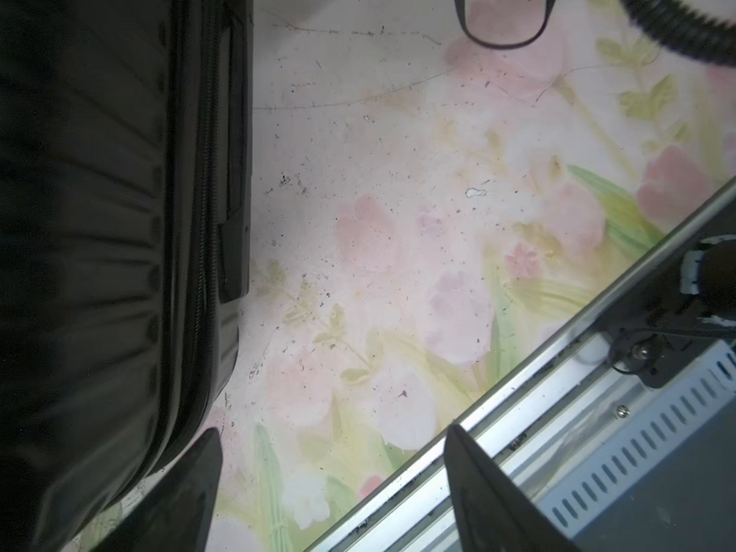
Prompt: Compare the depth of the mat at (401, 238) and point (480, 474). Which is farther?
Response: the mat at (401, 238)

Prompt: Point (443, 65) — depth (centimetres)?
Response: about 28.0 cm

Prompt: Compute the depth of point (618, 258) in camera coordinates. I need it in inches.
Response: about 11.7 in

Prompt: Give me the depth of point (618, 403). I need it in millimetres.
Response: about 296 mm

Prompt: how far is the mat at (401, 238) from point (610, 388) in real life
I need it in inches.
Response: about 8.6 in

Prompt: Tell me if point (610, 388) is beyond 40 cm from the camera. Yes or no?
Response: no

